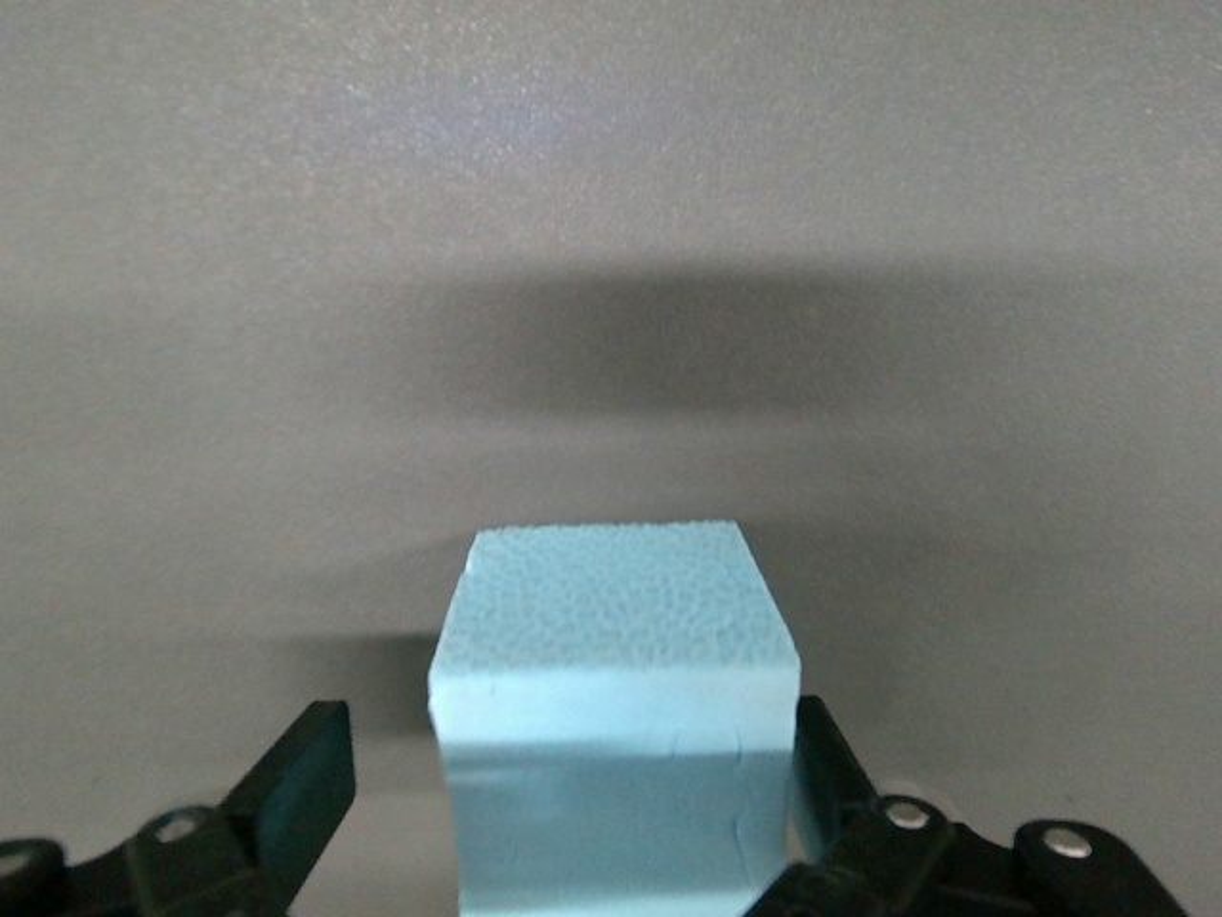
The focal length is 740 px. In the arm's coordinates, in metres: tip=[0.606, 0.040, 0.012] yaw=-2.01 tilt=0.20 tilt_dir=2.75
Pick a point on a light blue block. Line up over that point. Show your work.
Light blue block: at (613, 677)
Where the gripper would land: (570, 746)
Gap right in the image ≈ 0.011 m
Gap up in the image ≈ 0.044 m
Image right, in the arm's axes = (cos(yaw), sin(yaw)) = (cos(-2.01), sin(-2.01)) = (-0.425, -0.905)
Image up, in the arm's axes = (-sin(yaw), cos(yaw)) = (0.905, -0.425)
Move = gap right × image right + gap up × image up = 0.011 × (-0.425, -0.905) + 0.044 × (0.905, -0.425) = (0.035, -0.029) m
New position = tip + move = (0.606, 0.040) + (0.035, -0.029) = (0.641, 0.011) m
Length of the move = √(0.035² + (-0.029)²) = 0.045 m
Already lined up (within 0.02 m)? 0.045 ≥ 0.02, so no
